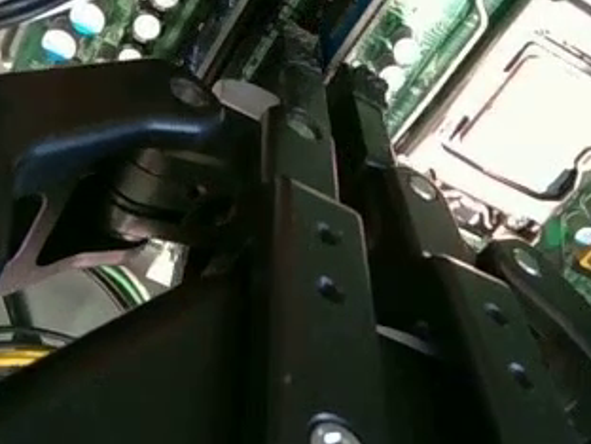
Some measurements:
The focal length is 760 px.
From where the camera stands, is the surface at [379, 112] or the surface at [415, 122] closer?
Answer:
The nearer one is the surface at [379, 112].
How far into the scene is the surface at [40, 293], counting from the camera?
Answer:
About 23.1 cm from the camera.
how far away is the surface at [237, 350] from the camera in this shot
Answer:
Maybe 8.0 cm.
